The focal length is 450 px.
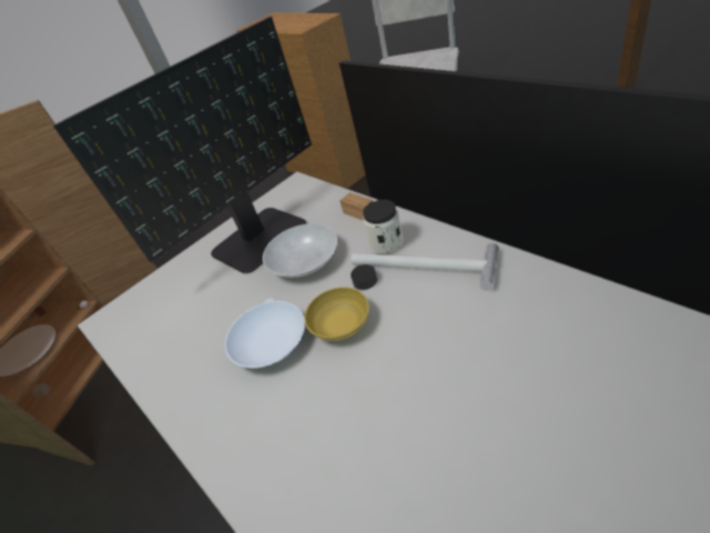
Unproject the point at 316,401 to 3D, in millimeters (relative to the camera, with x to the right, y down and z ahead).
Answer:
(-66, 232, 776)

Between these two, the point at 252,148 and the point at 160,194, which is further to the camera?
the point at 252,148

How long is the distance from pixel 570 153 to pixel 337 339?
0.681m

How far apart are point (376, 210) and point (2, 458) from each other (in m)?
1.765

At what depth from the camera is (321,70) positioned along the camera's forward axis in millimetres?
2122

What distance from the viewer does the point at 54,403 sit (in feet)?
5.974

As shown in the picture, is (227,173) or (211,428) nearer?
(211,428)

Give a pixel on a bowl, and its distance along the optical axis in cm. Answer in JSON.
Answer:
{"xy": [336, 313], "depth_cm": 91.0}

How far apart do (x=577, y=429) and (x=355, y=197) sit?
710mm

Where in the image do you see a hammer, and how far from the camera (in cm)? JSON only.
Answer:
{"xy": [439, 263], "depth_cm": 92.3}

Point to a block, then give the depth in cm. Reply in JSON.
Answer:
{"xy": [354, 204], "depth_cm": 111.1}

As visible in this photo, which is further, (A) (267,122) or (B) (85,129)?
(A) (267,122)

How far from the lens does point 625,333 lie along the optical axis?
0.740m

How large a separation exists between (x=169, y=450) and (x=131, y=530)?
9.89 inches

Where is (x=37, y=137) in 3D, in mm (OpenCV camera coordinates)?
(-1066, -434, 1515)

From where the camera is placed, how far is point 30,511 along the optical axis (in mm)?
1510

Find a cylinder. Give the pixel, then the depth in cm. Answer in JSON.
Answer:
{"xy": [364, 277], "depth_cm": 94.0}

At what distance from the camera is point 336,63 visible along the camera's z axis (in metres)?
2.173

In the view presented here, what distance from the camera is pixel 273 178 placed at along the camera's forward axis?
2818 mm

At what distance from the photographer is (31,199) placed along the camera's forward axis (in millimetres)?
1617

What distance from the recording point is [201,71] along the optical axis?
90.8 cm
